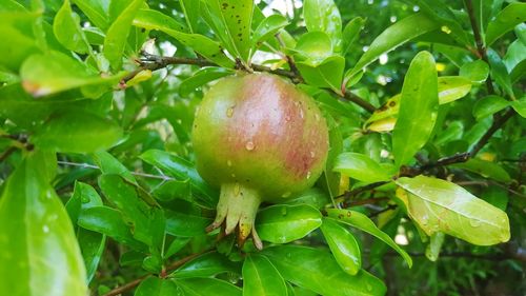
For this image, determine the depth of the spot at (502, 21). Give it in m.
0.411 m
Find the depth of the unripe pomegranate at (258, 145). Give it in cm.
33.9 cm
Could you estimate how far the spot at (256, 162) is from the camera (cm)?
34.0 cm
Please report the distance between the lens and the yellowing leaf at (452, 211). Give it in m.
0.373 m
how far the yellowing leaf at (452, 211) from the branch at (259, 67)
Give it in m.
0.107 m
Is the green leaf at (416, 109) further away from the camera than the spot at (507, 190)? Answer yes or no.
no
